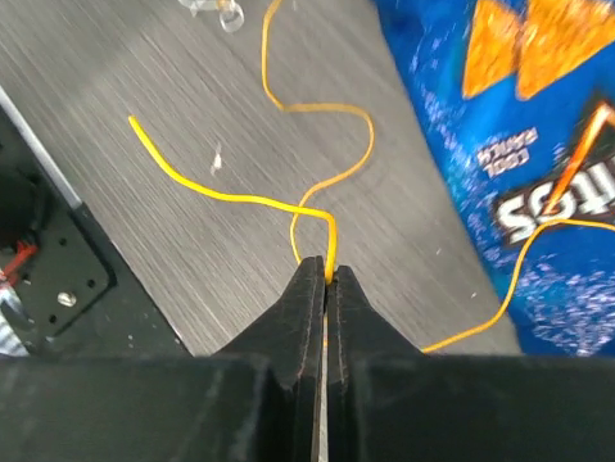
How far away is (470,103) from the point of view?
29.4 cm

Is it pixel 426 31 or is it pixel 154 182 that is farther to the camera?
pixel 154 182

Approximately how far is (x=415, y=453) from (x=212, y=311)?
1.093 ft

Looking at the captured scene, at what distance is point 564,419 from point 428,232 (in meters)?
0.294

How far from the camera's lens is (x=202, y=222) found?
362 mm

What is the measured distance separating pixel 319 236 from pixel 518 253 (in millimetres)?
126

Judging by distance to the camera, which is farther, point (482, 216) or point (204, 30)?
point (204, 30)

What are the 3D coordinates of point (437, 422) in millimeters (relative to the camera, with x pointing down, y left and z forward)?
(12, -8, 32)

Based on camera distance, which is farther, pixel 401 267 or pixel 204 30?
pixel 204 30

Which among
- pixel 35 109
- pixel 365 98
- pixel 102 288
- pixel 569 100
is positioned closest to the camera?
pixel 569 100

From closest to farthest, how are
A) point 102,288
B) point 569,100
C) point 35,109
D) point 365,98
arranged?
point 569,100, point 365,98, point 102,288, point 35,109

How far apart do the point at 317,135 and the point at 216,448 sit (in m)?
0.322

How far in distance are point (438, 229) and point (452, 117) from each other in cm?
7.1

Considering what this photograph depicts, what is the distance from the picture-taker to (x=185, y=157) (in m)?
0.370

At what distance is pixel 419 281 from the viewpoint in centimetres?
31.8

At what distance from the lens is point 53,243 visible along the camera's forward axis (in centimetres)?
38.3

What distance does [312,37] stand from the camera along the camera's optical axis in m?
0.352

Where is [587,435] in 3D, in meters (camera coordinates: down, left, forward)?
(0.013, -0.018, 0.031)

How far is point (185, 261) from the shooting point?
1.189 feet

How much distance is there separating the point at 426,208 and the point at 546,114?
0.090 meters

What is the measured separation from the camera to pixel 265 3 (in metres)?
0.364

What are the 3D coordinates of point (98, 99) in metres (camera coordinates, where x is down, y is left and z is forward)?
(-0.102, 0.162, 0.394)

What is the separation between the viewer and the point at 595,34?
28.3 centimetres
